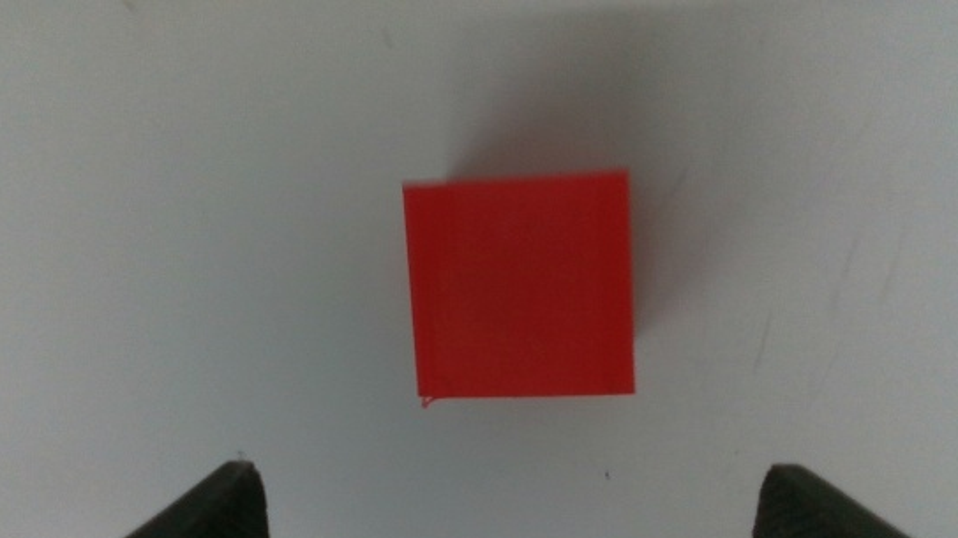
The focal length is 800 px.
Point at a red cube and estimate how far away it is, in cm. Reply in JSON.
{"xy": [519, 240], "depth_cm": 17.4}
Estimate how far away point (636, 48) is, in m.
0.214
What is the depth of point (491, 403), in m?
0.234
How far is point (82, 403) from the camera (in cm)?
25.2
